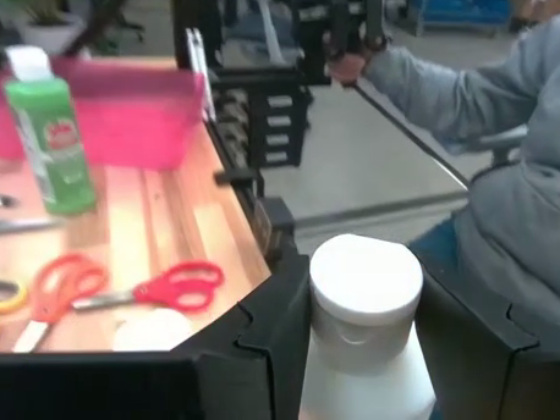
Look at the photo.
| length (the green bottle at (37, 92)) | 7 in |
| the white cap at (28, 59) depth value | 14 in |
